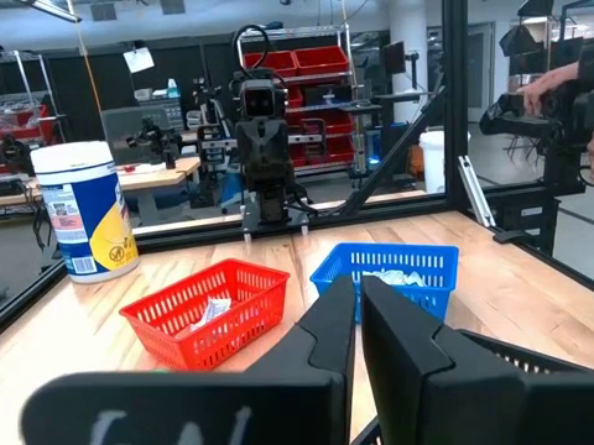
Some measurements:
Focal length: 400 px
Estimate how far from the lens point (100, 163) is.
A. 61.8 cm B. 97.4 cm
A
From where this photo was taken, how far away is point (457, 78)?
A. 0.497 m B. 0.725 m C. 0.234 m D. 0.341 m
B
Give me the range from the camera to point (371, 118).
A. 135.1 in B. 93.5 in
A
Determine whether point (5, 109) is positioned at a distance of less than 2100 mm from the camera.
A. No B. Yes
A
